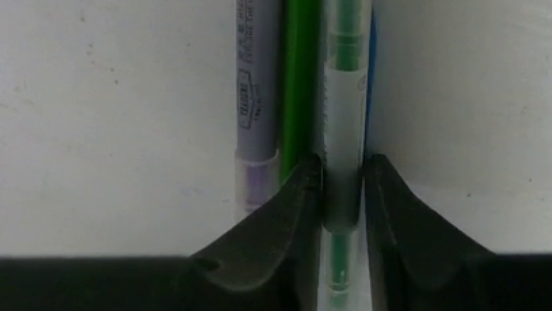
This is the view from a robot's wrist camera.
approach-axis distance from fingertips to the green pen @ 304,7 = 0.015 m
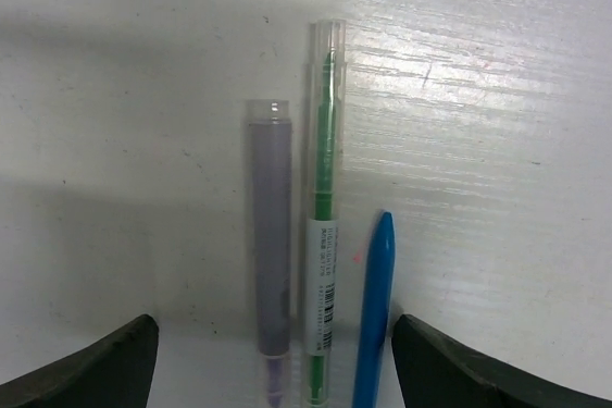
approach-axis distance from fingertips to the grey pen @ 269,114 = 0.032 m
